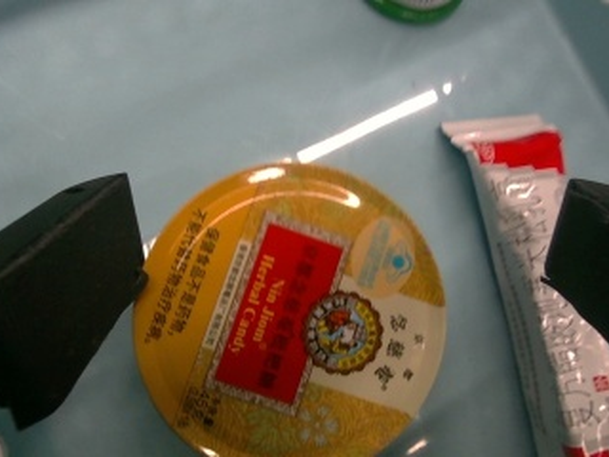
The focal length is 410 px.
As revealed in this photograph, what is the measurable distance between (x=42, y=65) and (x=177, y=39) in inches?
1.55

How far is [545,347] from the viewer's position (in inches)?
4.02

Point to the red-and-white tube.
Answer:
[543, 286]

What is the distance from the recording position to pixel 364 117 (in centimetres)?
12.5

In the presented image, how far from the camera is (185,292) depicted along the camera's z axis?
0.092 metres

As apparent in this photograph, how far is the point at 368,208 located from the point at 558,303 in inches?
2.18

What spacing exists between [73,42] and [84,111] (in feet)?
0.072

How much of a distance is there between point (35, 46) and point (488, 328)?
15.6 centimetres

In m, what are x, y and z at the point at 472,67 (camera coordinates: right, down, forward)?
(0.054, -0.052, 0.131)

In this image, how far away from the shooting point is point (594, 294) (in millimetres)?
75

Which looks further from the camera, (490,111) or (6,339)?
(490,111)

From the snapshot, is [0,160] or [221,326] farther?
[0,160]

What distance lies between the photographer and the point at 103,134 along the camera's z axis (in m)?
0.119

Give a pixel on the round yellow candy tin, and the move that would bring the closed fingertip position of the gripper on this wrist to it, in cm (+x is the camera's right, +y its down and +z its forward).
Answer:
(294,311), offset (-1.0, 2.3, -1.5)

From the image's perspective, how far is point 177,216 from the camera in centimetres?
9.3

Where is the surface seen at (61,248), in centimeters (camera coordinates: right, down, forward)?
(-3.6, 0.3, 6.3)

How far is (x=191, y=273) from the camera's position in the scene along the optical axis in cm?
9.2

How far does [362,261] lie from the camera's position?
9.5cm

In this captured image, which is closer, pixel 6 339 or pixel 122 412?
pixel 6 339
